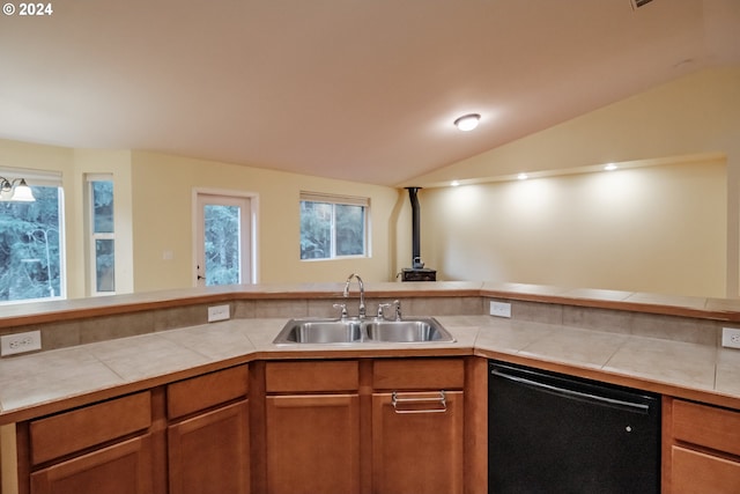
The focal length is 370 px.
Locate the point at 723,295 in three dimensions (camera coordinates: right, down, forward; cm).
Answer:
(375, 52, 395)

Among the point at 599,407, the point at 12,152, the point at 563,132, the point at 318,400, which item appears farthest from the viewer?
the point at 563,132

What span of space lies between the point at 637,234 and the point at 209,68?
4865 millimetres

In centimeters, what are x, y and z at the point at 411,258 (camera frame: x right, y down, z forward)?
(74, 21, 668)

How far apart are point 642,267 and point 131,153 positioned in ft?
18.9

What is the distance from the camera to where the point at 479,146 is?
16.3 feet

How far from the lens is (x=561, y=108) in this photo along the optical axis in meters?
4.05

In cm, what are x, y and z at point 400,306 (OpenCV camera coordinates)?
(18, 34, 215)

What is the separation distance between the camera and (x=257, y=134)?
140 inches

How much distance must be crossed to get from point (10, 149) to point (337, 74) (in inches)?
116

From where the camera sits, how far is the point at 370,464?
1.59m

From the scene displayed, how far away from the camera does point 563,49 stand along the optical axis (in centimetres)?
277

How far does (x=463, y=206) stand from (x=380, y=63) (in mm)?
3796

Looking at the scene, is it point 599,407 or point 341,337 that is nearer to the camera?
point 599,407

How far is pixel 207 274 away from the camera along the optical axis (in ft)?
13.8

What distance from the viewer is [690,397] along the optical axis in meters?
1.16

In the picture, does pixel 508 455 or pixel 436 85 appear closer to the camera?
pixel 508 455

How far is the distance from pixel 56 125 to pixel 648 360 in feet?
13.6

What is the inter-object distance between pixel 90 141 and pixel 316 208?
2.70m

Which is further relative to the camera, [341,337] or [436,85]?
[436,85]

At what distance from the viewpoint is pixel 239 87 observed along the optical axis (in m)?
2.72

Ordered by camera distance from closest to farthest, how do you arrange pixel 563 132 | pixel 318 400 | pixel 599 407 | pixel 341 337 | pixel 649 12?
pixel 599 407
pixel 318 400
pixel 341 337
pixel 649 12
pixel 563 132

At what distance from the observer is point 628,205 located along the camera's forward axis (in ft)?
15.0
